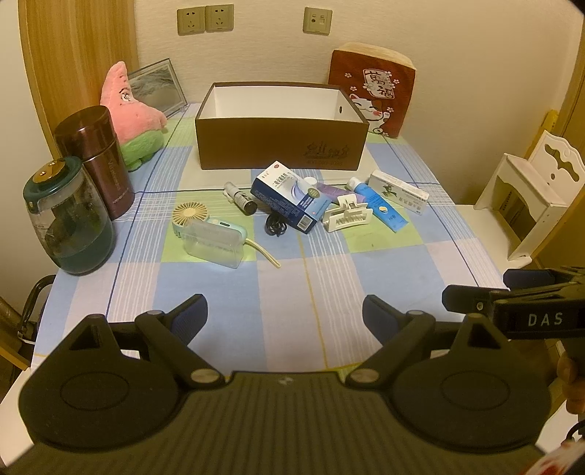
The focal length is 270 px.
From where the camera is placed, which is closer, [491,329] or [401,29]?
[491,329]

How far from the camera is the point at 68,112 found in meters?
0.35

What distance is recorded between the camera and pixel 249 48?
0.70 meters

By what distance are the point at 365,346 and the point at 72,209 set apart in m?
0.43

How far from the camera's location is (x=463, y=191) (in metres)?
1.28

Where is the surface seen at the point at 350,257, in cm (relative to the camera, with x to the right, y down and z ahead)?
(10.0, 4.0, 41.9)

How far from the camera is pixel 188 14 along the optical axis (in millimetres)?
576

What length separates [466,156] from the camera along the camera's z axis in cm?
110.3

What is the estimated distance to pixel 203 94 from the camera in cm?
78.5

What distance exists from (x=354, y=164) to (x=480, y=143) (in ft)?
3.24

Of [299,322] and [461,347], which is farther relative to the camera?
[299,322]

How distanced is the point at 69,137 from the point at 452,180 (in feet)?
4.95

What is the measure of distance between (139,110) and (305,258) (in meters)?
0.45

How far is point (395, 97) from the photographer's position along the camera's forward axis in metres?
0.62

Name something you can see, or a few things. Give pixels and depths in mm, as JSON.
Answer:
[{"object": "blue medicine box", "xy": [289, 197], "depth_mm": 424}]

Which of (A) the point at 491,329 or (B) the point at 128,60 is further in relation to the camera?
(B) the point at 128,60

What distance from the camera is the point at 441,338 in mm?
81

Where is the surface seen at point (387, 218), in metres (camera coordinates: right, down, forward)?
(0.188, -0.025, 0.482)
